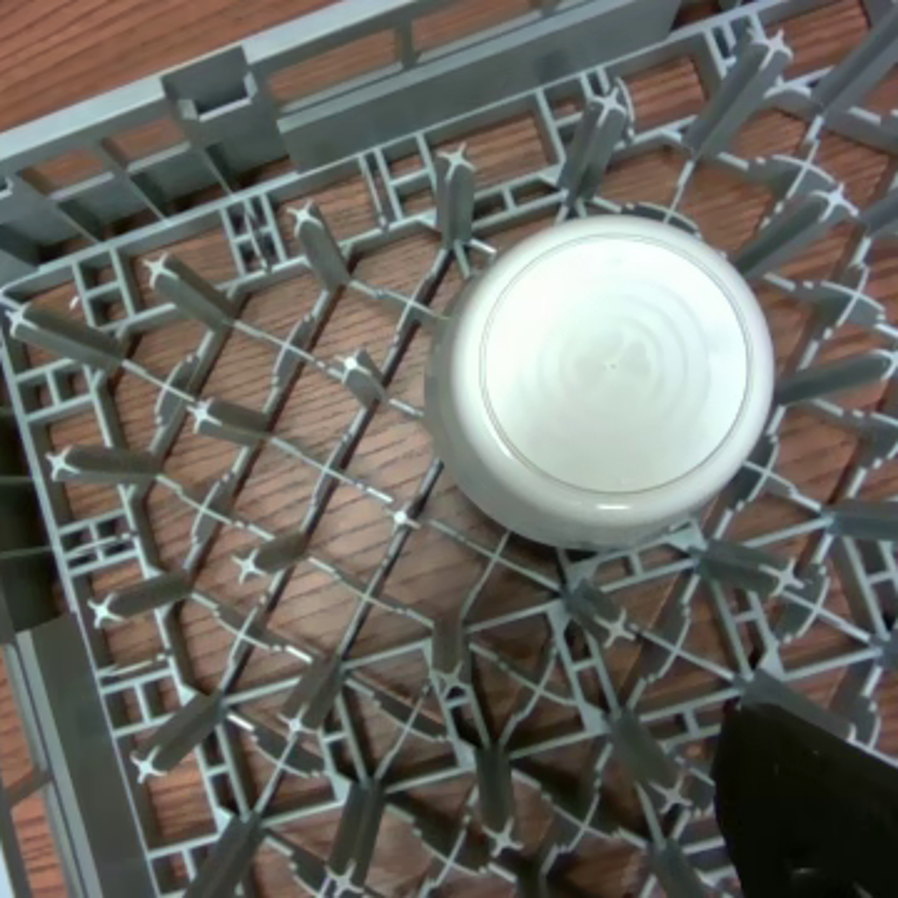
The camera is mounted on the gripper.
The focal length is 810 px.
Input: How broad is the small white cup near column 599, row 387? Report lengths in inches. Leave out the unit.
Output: 4.4
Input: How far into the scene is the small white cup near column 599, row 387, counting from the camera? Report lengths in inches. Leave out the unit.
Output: 9.9
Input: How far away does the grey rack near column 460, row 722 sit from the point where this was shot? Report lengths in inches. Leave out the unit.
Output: 13.2
